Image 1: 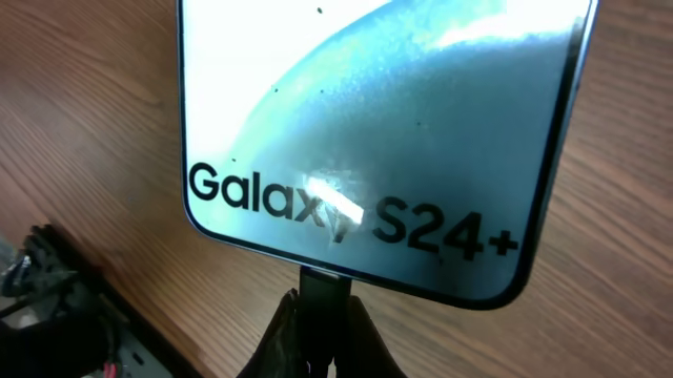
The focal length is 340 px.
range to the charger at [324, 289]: 79 mm
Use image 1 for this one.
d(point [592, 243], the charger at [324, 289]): 262 mm
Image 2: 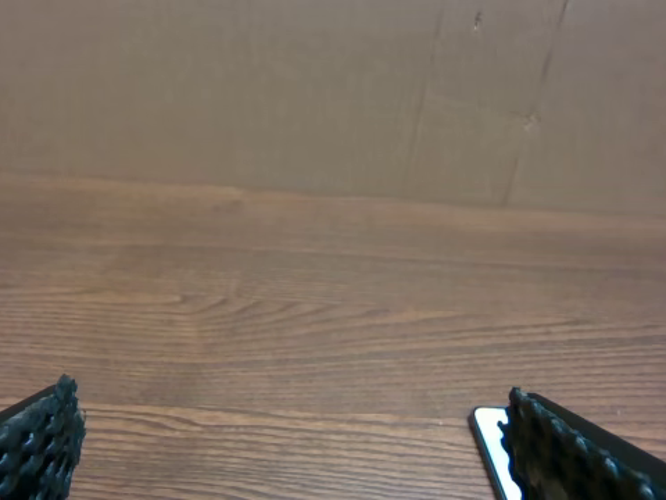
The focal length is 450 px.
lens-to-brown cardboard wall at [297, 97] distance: 561 mm
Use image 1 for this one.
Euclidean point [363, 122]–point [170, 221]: 343 mm
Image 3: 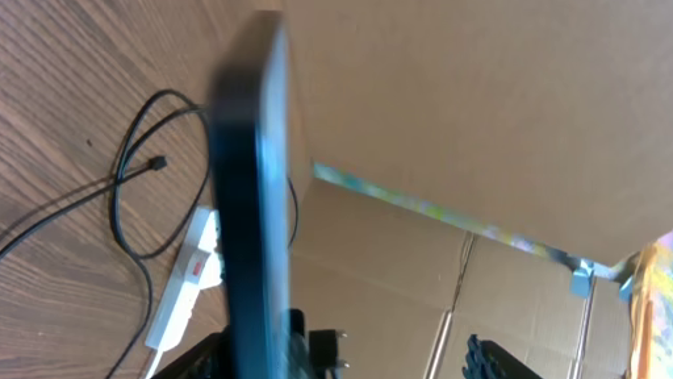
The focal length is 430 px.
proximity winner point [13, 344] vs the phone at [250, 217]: the phone at [250, 217]
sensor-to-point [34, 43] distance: 311 mm
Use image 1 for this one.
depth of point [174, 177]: 357 mm
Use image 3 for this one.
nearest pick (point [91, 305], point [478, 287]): point [91, 305]
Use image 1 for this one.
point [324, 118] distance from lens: 69 mm
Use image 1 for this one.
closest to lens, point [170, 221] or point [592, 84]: point [592, 84]
